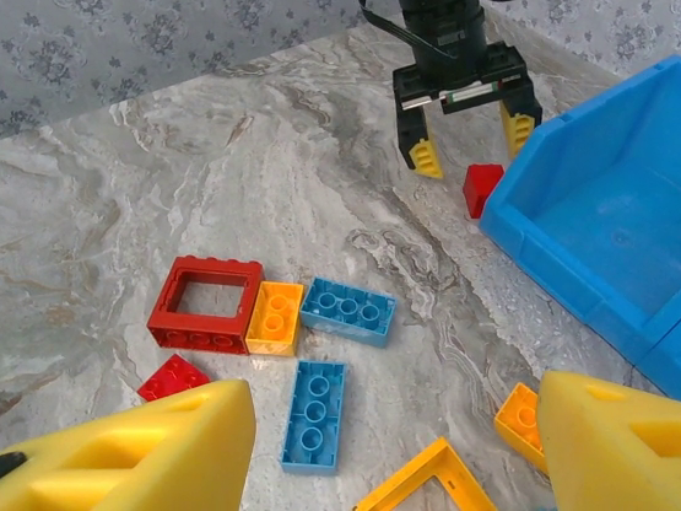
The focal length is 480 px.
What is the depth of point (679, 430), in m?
0.070
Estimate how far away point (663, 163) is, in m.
0.480
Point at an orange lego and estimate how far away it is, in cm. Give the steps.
Location: (271, 335)
Endpoints: (270, 353), (278, 283)
Span in the image = sqrt((278 - 270)^2 + (353 - 283)^2) = 70 px
Actual span ≈ 5.1 cm
Depth = focal length * actual span / span in the image = 480 * 5.1 / 70 = 35.0 cm
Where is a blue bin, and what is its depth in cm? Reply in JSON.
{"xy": [637, 197], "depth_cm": 46.6}
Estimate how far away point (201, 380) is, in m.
0.303
